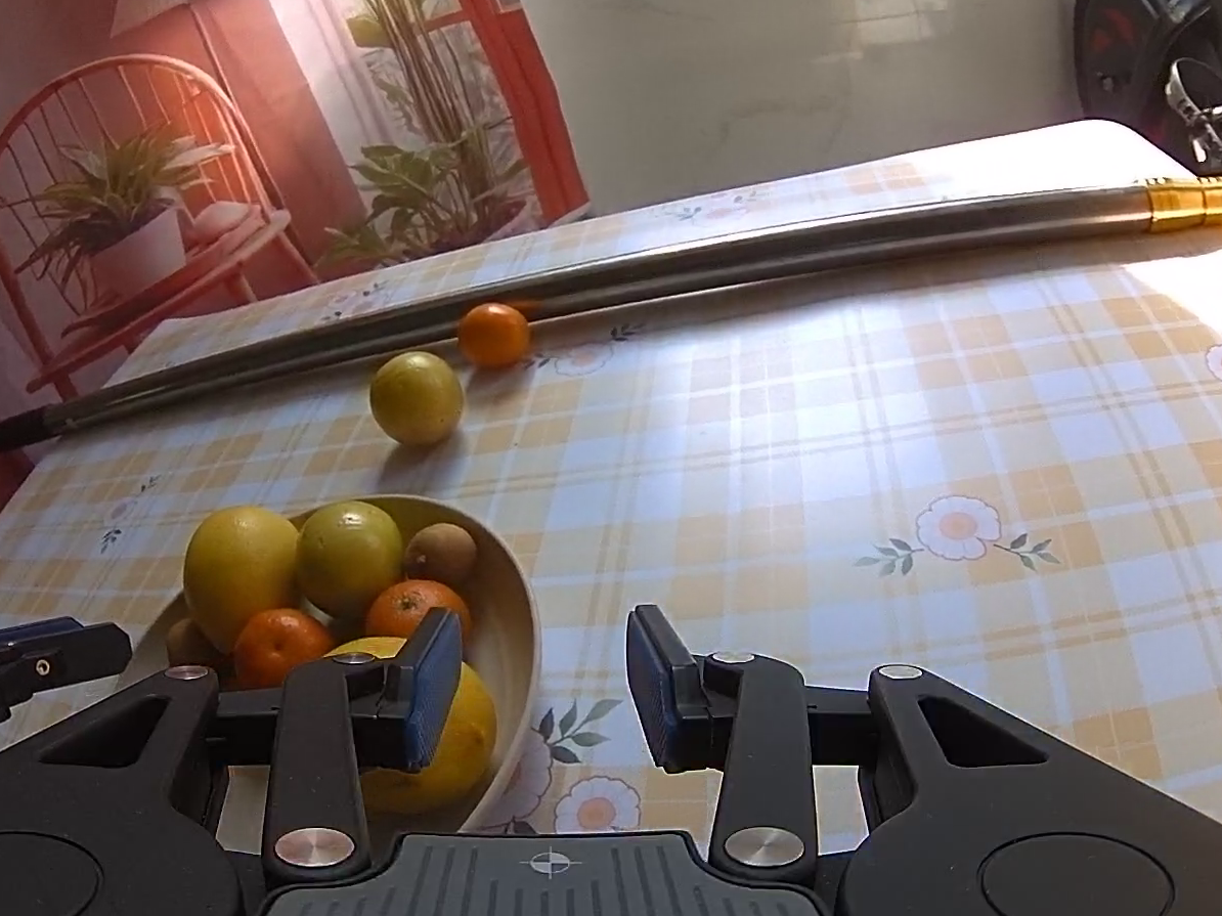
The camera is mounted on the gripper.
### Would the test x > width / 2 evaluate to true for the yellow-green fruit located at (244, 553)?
No

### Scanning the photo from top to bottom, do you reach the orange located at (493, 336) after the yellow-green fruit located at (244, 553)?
No

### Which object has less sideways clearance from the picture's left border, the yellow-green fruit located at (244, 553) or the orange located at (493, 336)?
The yellow-green fruit

